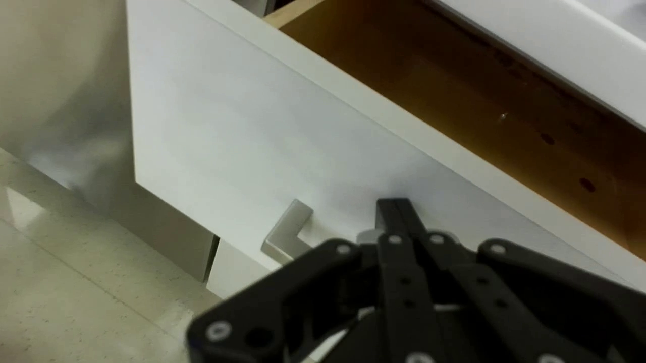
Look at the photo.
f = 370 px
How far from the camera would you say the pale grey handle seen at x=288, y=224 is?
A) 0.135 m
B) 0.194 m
B) 0.194 m
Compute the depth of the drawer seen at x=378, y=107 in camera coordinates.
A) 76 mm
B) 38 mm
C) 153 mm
C) 153 mm
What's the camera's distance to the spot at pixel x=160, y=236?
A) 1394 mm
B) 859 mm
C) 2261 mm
B) 859 mm
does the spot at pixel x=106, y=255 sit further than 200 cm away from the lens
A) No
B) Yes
A) No
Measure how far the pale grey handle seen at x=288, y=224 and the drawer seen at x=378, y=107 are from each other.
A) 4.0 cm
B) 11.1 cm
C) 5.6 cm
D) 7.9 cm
D) 7.9 cm
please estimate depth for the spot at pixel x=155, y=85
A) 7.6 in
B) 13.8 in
A) 7.6 in
